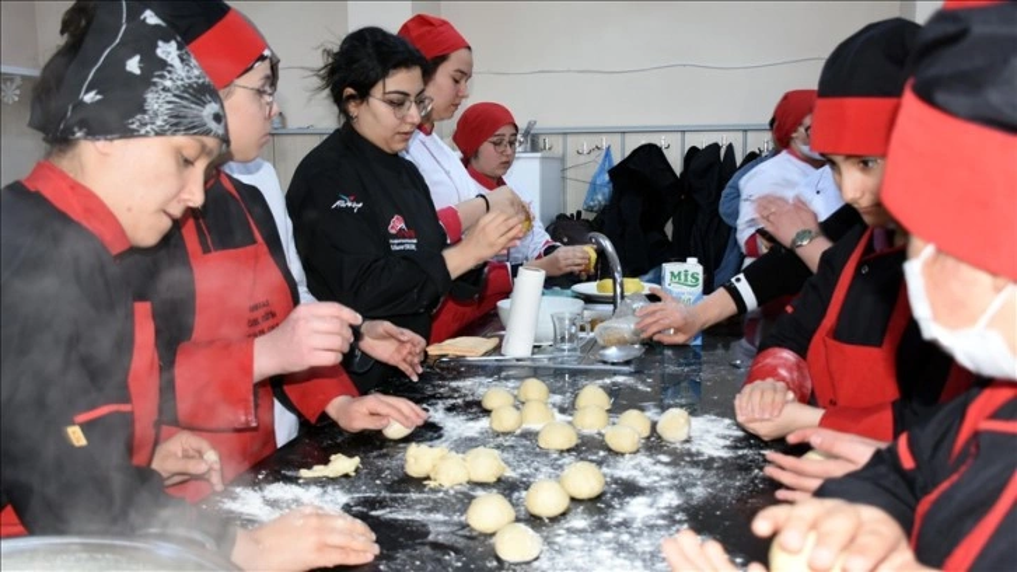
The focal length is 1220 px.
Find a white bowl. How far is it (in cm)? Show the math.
Position in the image: (544, 314)
Edge pixels: (499, 318), (582, 309)
Apparent size = sqrt((582 - 499)**2 + (318 - 309)**2) = 83 px
Physical size ~ 21.3 cm
Depth = focal length * physical size / apparent size = 1220 * 21.3 / 83 = 313.1 cm
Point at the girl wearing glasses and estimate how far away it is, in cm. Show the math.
Position in the image: (381, 195)
Edge pixels: (359, 30), (392, 372)
Apparent size = sqrt((392 - 359)**2 + (372 - 30)**2) = 344 px
Physical size ~ 82.1 cm
Depth = focal length * physical size / apparent size = 1220 * 82.1 / 344 = 291.2 cm
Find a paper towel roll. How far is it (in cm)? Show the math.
Position in the image: (523, 313)
Edge pixels: (514, 356), (533, 268)
Apparent size = sqrt((533 - 514)**2 + (356 - 268)**2) = 90 px
Physical size ~ 21.3 cm
Depth = focal length * physical size / apparent size = 1220 * 21.3 / 90 = 288.7 cm
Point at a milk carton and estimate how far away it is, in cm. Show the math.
Position in the image: (684, 285)
Edge pixels: (678, 262), (701, 344)
Apparent size = sqrt((701 - 678)**2 + (344 - 262)**2) = 85 px
Physical size ~ 22.4 cm
Depth = focal length * physical size / apparent size = 1220 * 22.4 / 85 = 321.5 cm
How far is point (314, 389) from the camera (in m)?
2.466
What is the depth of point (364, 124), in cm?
297.9
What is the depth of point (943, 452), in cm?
183.7
